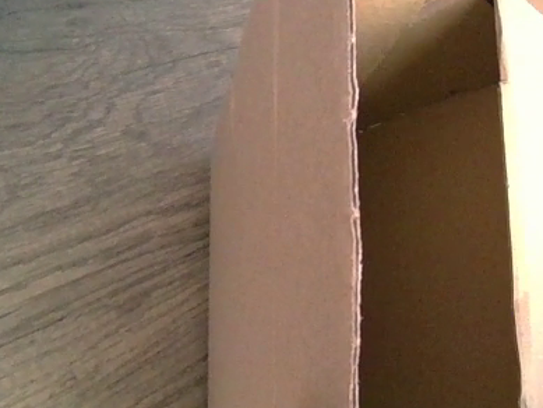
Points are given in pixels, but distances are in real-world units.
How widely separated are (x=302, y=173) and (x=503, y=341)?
0.126 meters

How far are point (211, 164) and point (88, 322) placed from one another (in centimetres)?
11.4

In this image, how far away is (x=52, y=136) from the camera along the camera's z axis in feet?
0.990

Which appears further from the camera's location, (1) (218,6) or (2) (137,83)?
(1) (218,6)

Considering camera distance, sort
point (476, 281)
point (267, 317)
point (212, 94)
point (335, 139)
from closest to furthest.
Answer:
point (335, 139)
point (267, 317)
point (476, 281)
point (212, 94)

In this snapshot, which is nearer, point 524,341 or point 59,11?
point 524,341

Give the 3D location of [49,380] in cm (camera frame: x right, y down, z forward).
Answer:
(-10.7, 8.5, 26.6)

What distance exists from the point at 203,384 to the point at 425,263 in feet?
0.474

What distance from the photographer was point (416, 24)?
0.199 m

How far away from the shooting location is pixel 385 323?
258 mm

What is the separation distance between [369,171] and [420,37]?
0.086 metres

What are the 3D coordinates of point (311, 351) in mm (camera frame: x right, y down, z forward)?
(7, 27, 98)

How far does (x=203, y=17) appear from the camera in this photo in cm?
37.3

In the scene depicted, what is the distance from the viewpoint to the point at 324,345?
0.302 ft

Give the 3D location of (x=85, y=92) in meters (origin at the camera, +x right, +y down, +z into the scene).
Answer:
(-0.102, -0.061, 0.318)

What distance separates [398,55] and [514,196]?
0.076 m

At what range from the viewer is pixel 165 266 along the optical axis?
31.1cm

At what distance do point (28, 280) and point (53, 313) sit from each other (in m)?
0.020

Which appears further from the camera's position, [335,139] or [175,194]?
[175,194]

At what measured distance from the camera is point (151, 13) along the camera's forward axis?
0.354 meters

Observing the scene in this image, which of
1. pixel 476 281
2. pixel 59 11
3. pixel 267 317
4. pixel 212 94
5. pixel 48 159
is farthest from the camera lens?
pixel 212 94

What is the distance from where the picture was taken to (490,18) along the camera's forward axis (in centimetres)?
18.7

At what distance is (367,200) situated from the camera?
0.276m
